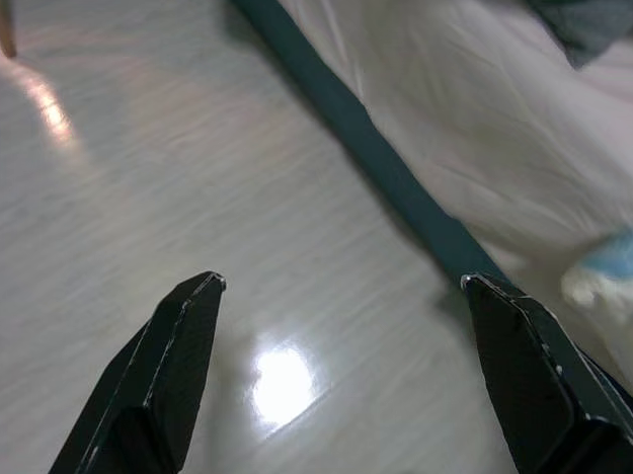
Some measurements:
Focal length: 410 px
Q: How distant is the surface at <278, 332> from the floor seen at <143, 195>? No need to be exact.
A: Roughly 0.39 meters
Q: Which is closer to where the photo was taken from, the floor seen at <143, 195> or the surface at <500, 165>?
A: The surface at <500, 165>
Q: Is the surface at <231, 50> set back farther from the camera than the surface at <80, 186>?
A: Yes
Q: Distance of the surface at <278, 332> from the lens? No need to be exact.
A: Roughly 0.72 meters
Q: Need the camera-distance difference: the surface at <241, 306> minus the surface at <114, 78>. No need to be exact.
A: Roughly -0.16 meters
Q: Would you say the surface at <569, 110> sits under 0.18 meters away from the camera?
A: No
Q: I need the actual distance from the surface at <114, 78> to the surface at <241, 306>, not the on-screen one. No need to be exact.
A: Roughly 0.59 meters
